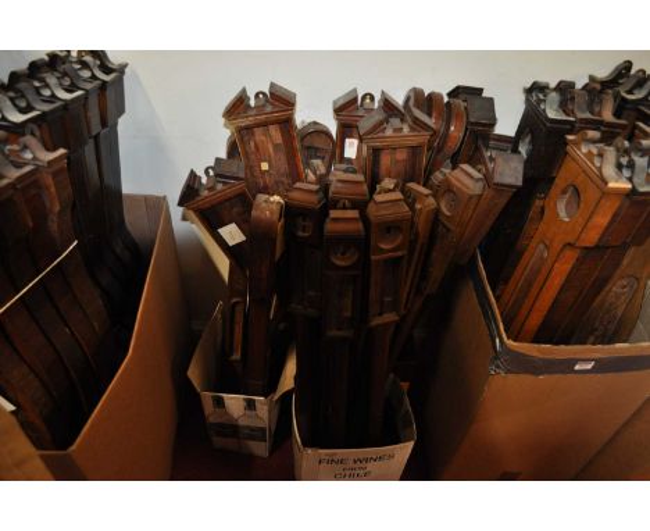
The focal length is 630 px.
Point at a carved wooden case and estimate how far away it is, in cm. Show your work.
Position in the image: (563, 234)
Edges: (510, 335), (609, 148)
Apparent size = √((609 - 510)² + (335 - 148)²) = 212 px
True size ≈ 35.3 cm
Distance = focal length · true size / apparent size = 630 · 35.3 / 212 = 104.9 cm
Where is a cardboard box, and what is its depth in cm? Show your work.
Position in the image: (142, 370)
Edges: (117, 478), (164, 198)
Apparent size = √((164 - 117)² + (478 - 198)²) = 284 px
True size ≈ 53.8 cm
Distance = focal length · true size / apparent size = 630 · 53.8 / 284 = 119.3 cm
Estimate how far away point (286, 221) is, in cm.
102.5
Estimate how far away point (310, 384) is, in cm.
125.2
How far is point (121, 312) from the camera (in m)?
1.289
